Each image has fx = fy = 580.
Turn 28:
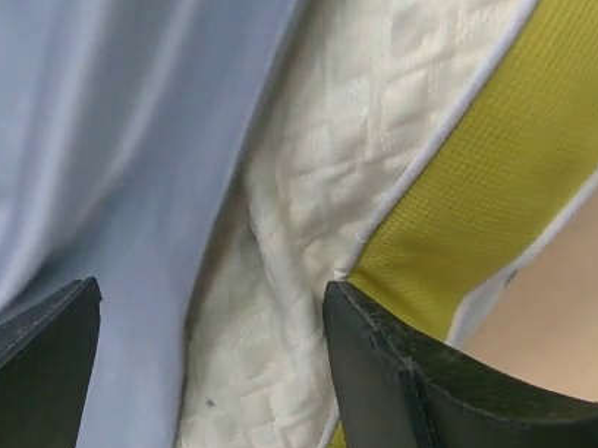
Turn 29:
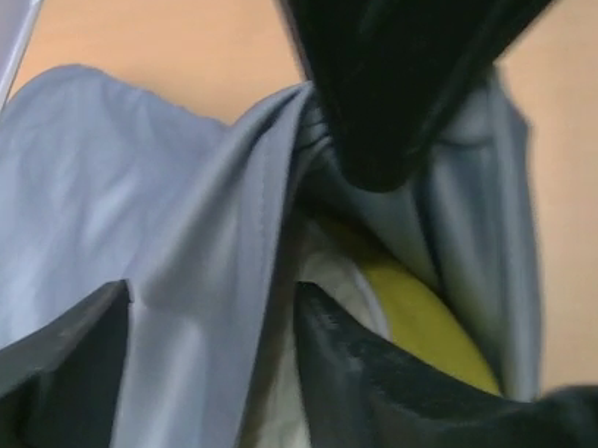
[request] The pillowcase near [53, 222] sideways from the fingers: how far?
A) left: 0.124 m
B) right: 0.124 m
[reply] A) left: 0.124 m
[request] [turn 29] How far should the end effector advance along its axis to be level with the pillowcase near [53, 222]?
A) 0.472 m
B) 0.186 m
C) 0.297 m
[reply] B) 0.186 m
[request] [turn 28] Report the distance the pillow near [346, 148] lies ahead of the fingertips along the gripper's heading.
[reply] 0.016 m
